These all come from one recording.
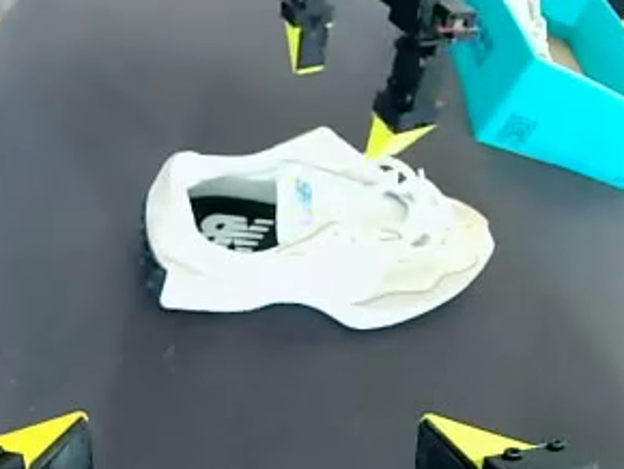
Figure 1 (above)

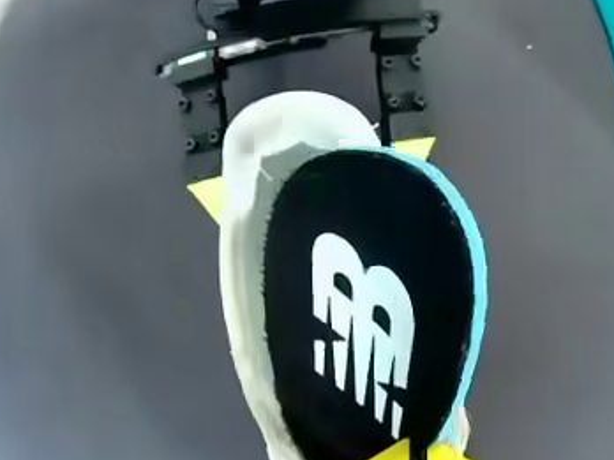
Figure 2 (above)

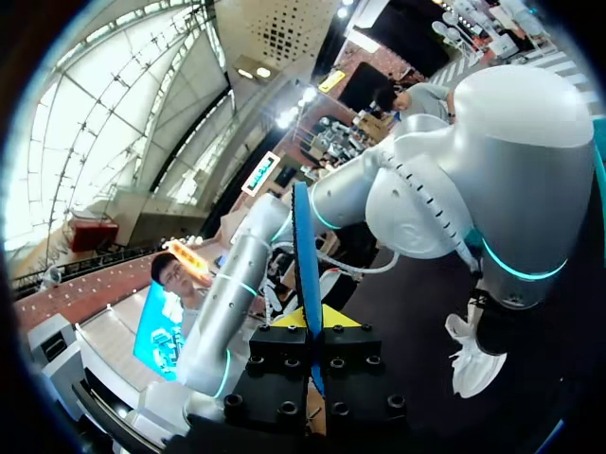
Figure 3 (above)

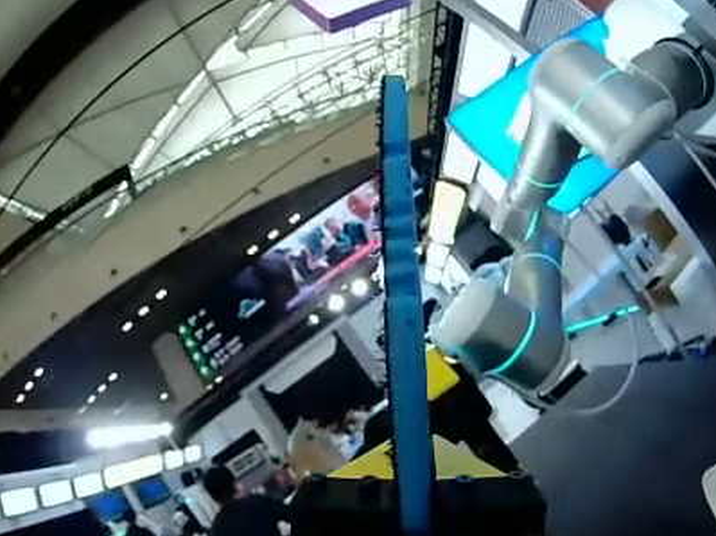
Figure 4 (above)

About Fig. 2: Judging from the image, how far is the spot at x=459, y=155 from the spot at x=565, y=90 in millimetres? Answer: 106 mm
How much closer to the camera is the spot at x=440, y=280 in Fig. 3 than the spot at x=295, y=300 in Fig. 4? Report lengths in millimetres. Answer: 6213 mm
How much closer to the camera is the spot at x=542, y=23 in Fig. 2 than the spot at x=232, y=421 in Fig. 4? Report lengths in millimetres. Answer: 6149 mm
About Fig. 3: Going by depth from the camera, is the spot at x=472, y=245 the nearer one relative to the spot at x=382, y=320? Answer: yes
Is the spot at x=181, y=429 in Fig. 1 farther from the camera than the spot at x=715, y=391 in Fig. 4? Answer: no
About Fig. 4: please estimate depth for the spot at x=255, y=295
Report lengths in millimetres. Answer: 6787 mm
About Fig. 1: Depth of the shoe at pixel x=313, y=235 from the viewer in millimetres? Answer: 287 mm
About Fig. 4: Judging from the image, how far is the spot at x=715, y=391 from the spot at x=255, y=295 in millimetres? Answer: 6871 mm
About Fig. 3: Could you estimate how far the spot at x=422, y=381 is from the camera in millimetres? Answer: 363 mm
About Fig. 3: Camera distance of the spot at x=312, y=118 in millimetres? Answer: 5491 mm
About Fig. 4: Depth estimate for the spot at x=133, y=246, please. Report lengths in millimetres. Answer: 5604 mm
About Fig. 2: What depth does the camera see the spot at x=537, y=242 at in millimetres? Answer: 202 mm
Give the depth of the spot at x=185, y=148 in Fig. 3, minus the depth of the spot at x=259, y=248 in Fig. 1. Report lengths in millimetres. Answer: 4094 mm
